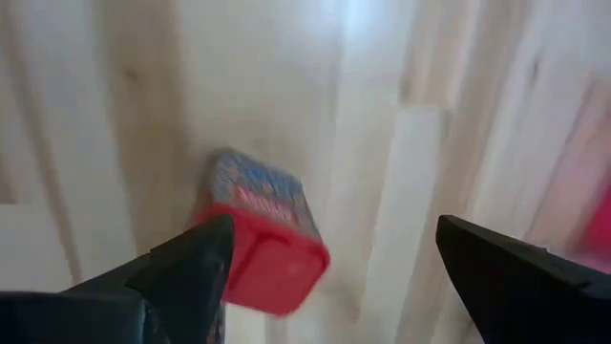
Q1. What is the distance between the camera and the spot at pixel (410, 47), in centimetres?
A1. 19.6 centimetres.

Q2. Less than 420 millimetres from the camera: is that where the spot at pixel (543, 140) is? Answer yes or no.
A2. Yes.

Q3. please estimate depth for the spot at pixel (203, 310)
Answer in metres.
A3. 0.082 metres.

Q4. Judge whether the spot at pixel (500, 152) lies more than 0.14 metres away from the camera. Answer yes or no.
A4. Yes.

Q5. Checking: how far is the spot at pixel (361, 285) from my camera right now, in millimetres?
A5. 284 millimetres.

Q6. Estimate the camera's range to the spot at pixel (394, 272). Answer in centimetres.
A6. 28.6 centimetres.

